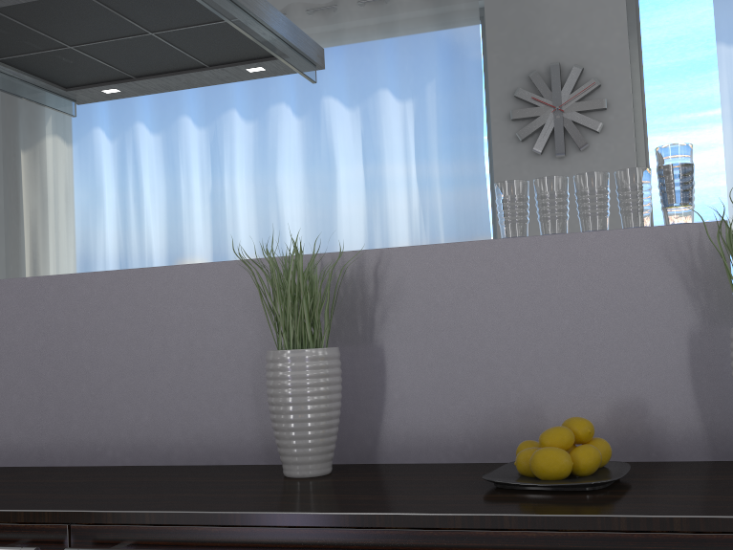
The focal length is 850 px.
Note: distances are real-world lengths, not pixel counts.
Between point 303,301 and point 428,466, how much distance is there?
0.41 metres

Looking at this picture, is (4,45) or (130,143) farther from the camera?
(130,143)

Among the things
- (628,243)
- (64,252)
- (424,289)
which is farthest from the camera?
(64,252)

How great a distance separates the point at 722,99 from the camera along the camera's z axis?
4.36 m

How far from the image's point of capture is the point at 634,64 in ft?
15.3

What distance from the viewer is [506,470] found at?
4.84 feet

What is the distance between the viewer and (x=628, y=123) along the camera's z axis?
4400 mm

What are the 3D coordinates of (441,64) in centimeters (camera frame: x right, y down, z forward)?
(43, -120, 484)

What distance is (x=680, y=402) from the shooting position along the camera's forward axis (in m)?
1.57

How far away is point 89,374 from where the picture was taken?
198 cm

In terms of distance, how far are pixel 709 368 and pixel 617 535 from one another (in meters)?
0.54

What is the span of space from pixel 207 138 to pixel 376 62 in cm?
113

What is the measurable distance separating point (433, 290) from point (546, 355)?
0.26 meters

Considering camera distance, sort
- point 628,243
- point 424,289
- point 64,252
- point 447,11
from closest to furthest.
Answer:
point 628,243
point 424,289
point 447,11
point 64,252

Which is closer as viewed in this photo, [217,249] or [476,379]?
[476,379]

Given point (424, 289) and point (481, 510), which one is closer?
point (481, 510)

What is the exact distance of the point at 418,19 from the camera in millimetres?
4890

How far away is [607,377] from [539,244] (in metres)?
0.29

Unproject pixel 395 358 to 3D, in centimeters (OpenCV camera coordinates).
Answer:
(6, 17, 175)

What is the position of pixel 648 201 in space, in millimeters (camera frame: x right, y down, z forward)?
(550, -144, 1635)

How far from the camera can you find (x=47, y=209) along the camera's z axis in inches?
222

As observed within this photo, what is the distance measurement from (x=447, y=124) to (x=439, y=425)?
3302 mm

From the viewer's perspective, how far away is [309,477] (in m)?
1.62
